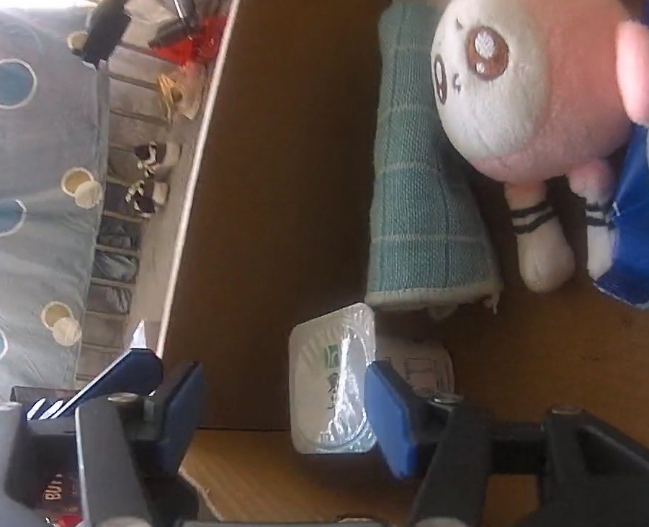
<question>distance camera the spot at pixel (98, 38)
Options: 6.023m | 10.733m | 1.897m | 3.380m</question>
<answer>1.897m</answer>
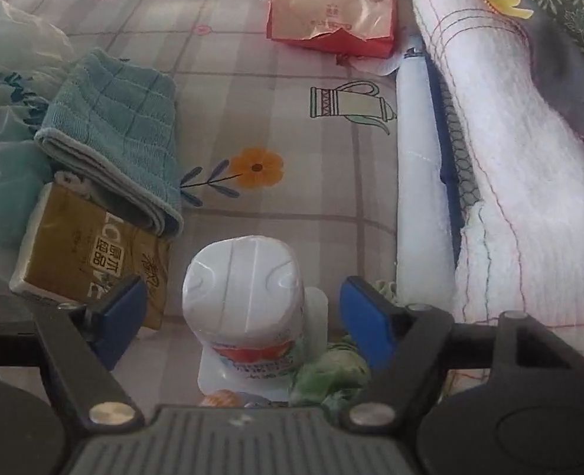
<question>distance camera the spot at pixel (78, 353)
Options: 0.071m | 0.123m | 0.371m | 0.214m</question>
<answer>0.071m</answer>
